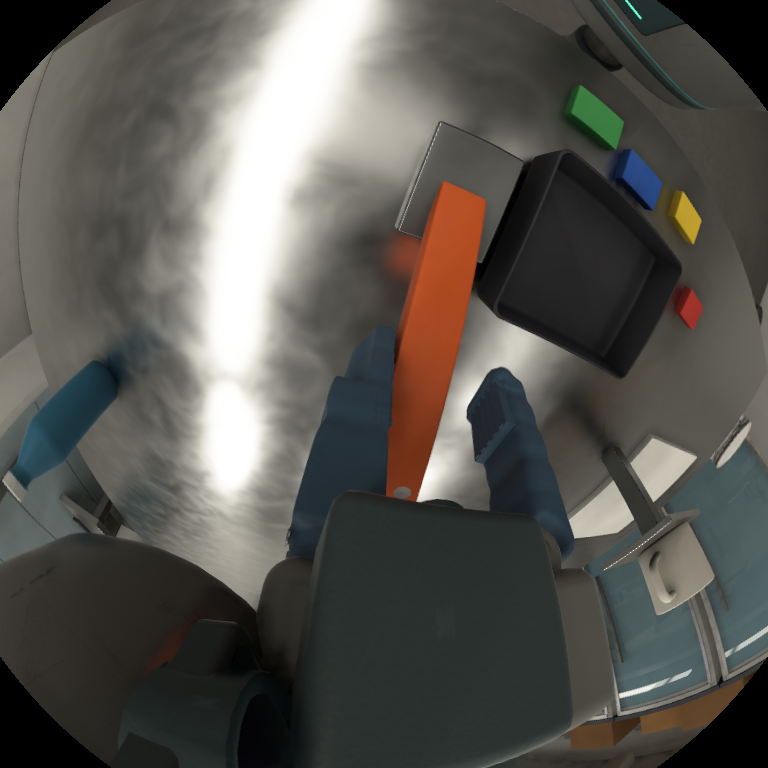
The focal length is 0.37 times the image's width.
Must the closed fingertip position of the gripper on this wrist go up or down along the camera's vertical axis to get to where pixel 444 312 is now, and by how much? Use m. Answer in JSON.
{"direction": "up", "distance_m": 0.020}

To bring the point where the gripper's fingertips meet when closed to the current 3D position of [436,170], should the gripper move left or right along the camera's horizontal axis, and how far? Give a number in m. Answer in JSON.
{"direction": "right", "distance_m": 0.029}

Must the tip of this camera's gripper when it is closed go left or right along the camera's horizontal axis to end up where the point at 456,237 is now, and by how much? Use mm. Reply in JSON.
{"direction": "right", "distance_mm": 37}

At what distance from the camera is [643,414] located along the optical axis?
0.307 metres

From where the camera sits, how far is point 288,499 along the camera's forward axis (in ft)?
1.299

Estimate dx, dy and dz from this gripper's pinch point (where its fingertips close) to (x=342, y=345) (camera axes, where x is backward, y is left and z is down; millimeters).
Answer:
(-101, 39, -19)

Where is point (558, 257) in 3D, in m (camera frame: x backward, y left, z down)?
(-0.196, -0.151, -0.109)

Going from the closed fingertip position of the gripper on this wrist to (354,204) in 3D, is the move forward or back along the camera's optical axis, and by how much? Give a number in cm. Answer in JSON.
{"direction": "forward", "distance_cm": 3.2}

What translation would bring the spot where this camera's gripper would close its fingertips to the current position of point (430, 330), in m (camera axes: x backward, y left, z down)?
(0.016, -0.020, -0.010)

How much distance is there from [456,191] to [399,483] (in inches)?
6.48

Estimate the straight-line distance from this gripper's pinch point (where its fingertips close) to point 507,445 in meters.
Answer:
0.076

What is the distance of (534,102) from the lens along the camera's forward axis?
12.1cm

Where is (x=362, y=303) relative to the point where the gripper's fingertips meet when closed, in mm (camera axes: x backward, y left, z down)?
(-79, 20, -51)

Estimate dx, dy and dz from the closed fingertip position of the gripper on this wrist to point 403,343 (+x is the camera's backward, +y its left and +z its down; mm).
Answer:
(19, -7, -4)

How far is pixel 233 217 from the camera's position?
0.181m

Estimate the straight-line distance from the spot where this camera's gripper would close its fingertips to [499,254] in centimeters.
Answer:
12.4

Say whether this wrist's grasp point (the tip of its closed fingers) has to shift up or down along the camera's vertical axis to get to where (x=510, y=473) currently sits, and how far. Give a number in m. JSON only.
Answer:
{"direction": "down", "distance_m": 0.051}

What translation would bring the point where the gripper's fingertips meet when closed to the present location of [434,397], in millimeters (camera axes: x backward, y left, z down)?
(16, -22, 22)

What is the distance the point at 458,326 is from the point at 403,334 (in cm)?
2.9

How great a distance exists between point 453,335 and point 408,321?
0.024 m
